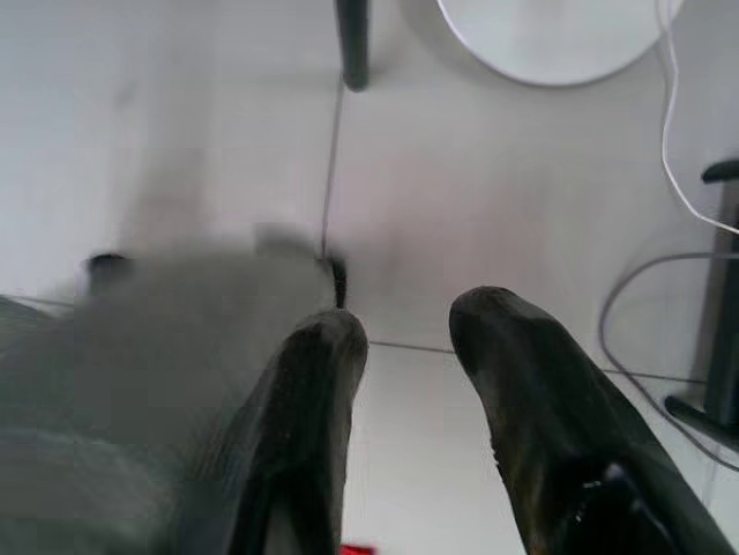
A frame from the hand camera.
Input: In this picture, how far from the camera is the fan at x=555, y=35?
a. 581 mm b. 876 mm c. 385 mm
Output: a. 581 mm
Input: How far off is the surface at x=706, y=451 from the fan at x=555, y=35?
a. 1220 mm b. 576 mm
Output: b. 576 mm
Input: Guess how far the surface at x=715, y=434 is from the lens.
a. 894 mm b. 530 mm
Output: b. 530 mm
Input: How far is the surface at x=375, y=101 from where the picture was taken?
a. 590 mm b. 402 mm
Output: a. 590 mm
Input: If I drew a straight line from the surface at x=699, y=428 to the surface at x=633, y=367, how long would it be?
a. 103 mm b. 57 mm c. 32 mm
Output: a. 103 mm
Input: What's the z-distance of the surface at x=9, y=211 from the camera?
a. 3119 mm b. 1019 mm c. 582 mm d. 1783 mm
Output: c. 582 mm
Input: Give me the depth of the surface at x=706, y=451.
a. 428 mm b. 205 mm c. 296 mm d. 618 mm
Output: d. 618 mm
